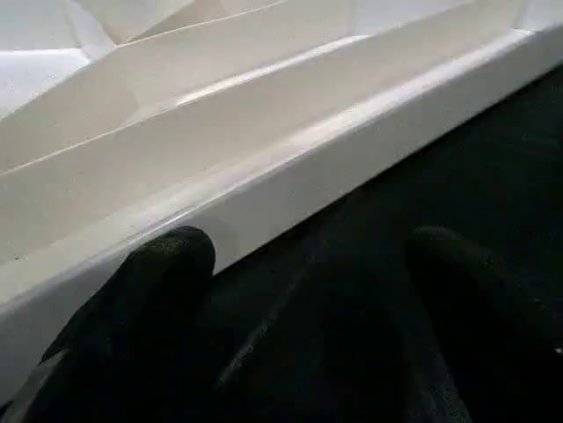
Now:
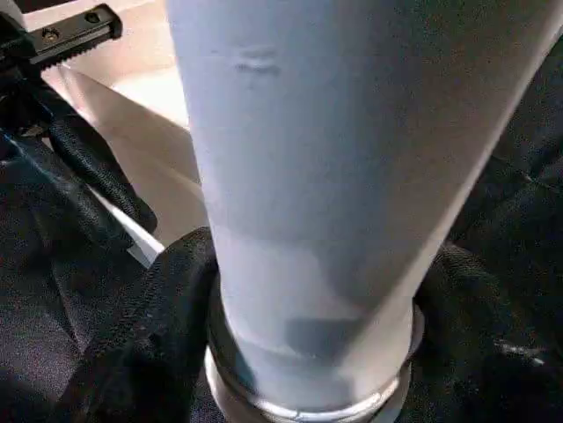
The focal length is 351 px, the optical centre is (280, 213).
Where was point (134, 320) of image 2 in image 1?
on the gripper
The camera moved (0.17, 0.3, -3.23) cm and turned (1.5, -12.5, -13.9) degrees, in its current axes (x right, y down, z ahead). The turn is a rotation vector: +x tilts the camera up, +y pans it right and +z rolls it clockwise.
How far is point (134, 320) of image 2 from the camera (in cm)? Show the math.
Same point in image 1: it moves with the camera, so can't triangulate
Estimated depth: about 6.7 cm
